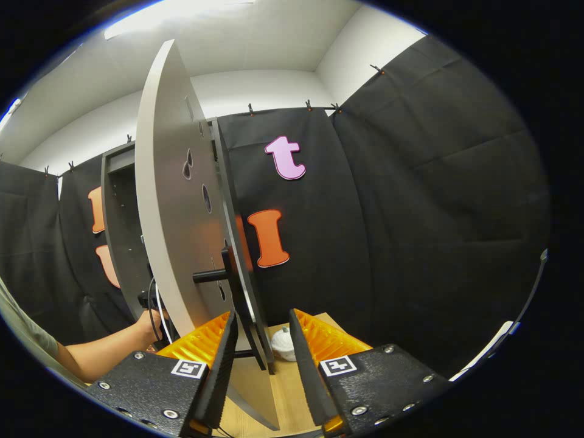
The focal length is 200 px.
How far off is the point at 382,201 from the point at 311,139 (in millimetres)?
649

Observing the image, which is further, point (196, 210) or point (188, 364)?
point (196, 210)

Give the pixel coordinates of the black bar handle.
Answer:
[243, 303]

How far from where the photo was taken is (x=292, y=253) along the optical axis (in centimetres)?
107.4

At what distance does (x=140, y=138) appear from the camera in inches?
4.14

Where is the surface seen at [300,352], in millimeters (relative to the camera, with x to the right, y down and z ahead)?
(9, 85, 87)

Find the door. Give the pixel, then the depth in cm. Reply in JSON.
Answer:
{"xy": [167, 212], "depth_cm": 12.4}

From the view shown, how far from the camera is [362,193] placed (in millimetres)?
1240

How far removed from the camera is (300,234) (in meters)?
1.102

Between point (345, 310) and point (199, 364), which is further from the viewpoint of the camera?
point (345, 310)

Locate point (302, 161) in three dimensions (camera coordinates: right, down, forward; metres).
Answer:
(0.076, -0.408, 1.178)

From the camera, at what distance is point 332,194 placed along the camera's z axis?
119.4 centimetres

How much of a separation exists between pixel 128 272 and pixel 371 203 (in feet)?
4.260

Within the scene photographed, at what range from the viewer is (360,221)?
1.217 meters

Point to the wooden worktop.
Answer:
(291, 393)

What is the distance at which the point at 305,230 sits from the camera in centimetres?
111.3

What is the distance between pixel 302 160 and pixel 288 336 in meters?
1.075

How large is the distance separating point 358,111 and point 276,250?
122.4 cm

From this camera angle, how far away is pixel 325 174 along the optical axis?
1.206m

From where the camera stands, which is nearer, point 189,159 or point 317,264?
point 189,159

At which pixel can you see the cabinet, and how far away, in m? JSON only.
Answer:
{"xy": [121, 231], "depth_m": 0.421}
